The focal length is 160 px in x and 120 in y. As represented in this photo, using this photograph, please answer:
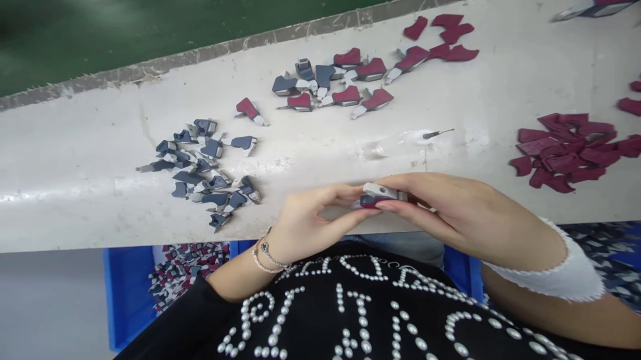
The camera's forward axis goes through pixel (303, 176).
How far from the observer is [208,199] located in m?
0.254

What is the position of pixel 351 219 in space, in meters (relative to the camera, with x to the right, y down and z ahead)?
(0.048, 0.057, 0.157)

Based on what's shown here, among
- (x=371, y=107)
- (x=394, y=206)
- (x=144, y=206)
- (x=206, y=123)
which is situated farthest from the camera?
(x=144, y=206)

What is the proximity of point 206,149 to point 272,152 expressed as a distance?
0.107m

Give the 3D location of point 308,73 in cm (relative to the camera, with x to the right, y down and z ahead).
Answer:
(0.7, -19.1, 21.9)

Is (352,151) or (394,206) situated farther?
(352,151)

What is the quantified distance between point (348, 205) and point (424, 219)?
0.243 feet

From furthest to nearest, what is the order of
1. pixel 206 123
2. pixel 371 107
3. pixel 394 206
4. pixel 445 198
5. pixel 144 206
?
pixel 144 206 → pixel 206 123 → pixel 371 107 → pixel 394 206 → pixel 445 198

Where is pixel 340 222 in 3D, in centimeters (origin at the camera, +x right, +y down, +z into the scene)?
(3.7, 6.1, 15.5)

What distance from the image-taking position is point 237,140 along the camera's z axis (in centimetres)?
24.7

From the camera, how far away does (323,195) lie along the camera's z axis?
0.482 feet

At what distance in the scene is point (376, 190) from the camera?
0.469 feet

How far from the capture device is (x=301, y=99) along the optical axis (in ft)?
0.749

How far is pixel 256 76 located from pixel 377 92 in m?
0.187

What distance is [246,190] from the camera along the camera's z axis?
0.250 m

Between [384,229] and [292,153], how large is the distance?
21.8 cm

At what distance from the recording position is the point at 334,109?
236 mm

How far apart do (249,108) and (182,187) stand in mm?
212

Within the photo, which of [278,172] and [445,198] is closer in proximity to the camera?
[445,198]

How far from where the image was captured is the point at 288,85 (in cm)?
22.2

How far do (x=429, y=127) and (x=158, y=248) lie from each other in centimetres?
92.1

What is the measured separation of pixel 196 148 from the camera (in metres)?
0.261

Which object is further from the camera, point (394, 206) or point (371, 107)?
point (371, 107)
